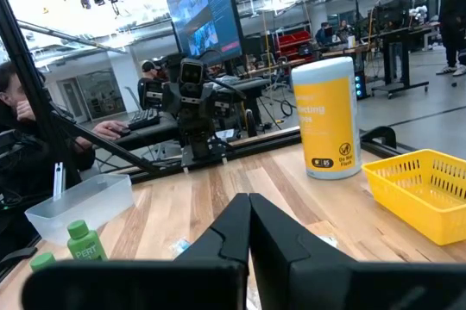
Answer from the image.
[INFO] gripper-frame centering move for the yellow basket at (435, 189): 305 millimeters to the right; 134 millimeters down
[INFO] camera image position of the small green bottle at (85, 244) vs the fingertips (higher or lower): lower
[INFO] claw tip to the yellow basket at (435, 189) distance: 429 millimeters
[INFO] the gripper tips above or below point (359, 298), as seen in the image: above
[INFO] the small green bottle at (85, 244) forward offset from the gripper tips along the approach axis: 206 millimeters
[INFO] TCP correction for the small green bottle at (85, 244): 191 millimeters to the left; 182 millimeters down
